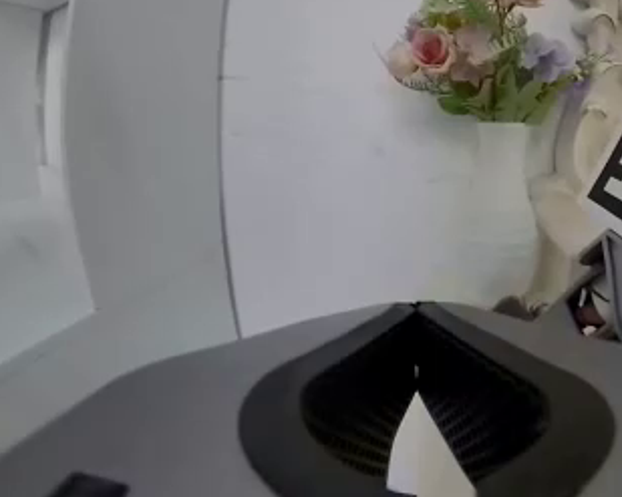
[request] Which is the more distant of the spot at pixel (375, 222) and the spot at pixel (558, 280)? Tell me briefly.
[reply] the spot at pixel (375, 222)
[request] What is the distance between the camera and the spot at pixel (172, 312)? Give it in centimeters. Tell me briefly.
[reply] Maybe 46.7 centimeters.
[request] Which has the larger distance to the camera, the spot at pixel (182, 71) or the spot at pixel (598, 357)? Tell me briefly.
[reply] The spot at pixel (182, 71) is the more distant one.
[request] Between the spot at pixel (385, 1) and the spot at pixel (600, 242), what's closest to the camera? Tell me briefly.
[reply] The spot at pixel (600, 242) is closer.
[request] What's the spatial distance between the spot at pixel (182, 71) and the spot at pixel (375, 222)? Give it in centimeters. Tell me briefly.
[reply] ~34.9 centimeters
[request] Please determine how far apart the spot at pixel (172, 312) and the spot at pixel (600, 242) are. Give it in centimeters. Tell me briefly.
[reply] The distance is about 50.1 centimeters.
